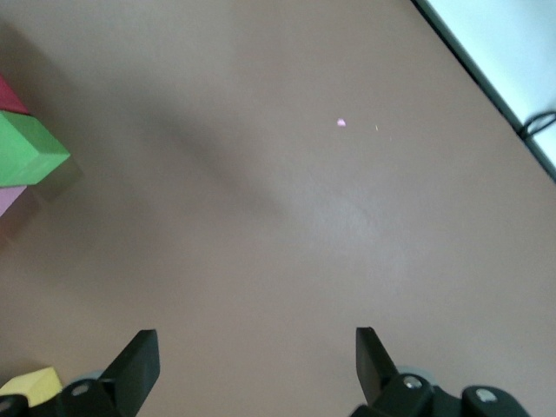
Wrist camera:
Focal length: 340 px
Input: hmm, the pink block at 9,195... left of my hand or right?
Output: left
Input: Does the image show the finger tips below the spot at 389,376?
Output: no
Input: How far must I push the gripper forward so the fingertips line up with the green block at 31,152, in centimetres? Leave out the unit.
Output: 21.0
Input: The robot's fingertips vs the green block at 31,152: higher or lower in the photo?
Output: lower
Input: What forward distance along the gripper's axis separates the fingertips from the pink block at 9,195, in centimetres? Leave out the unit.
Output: 25.6
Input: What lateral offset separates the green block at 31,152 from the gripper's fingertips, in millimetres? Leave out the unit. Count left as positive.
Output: +255
